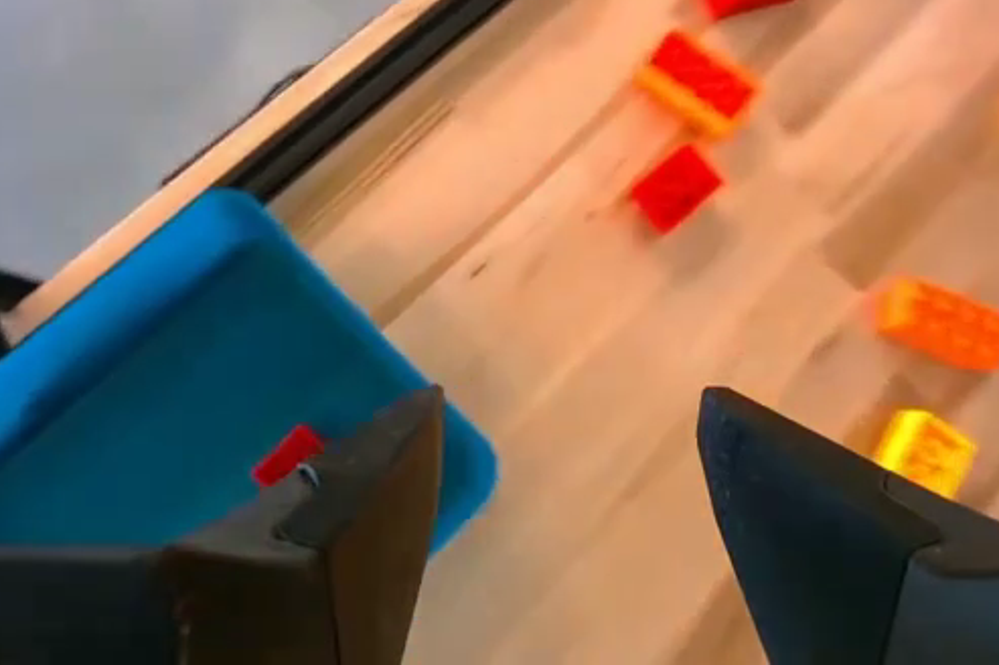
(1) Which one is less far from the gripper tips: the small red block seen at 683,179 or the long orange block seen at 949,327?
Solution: small red block
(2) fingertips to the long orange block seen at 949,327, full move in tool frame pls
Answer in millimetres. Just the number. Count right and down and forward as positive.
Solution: [227, 80, 243]
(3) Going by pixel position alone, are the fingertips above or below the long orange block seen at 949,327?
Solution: below
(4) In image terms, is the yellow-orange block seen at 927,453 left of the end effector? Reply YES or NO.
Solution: NO
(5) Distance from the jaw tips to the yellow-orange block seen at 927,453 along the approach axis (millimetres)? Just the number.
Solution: 208
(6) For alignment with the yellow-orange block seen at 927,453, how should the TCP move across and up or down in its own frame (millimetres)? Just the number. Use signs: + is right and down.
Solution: [207, 139]
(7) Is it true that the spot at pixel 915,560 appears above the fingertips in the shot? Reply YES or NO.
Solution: NO
